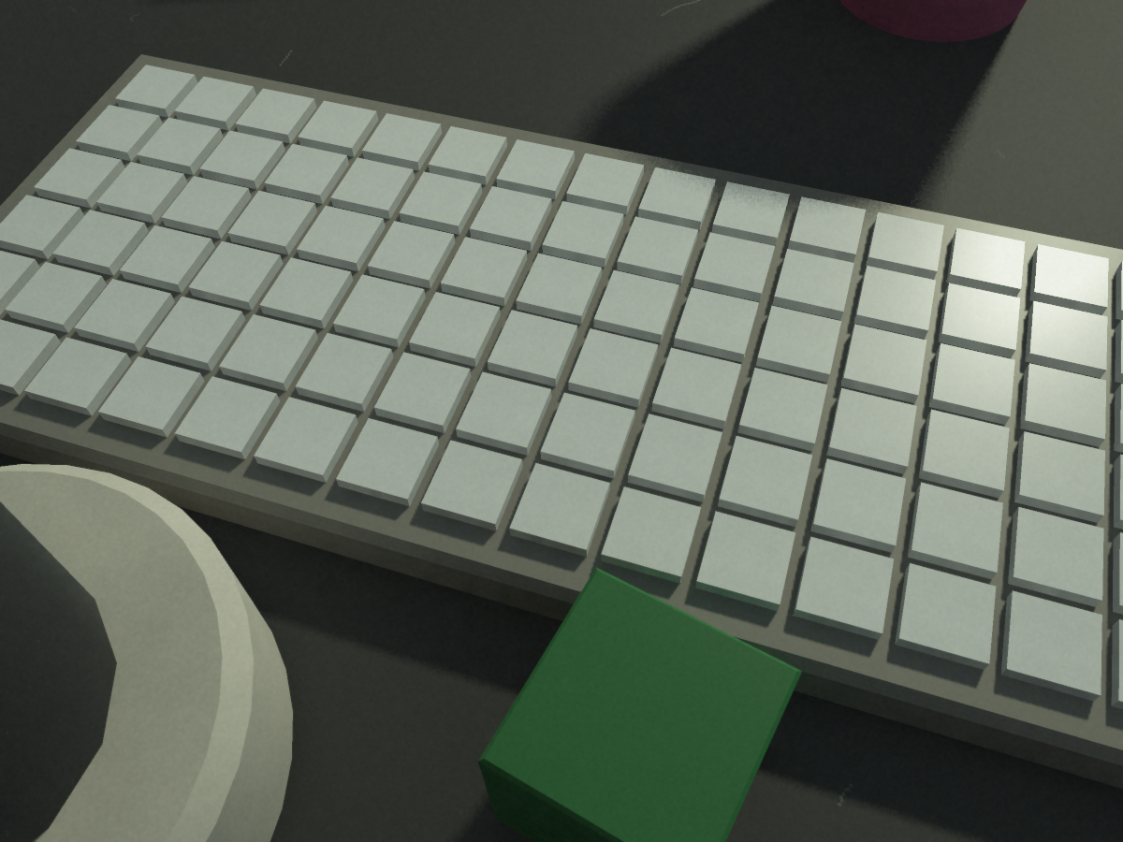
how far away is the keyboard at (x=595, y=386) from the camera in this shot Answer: 8.4 in
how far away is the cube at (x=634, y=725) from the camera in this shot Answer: 6.0 in
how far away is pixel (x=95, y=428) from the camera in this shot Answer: 8.4 in
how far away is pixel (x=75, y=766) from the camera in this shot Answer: 5.8 in
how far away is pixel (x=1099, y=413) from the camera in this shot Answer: 8.2 in
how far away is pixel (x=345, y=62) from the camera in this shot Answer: 12.2 in
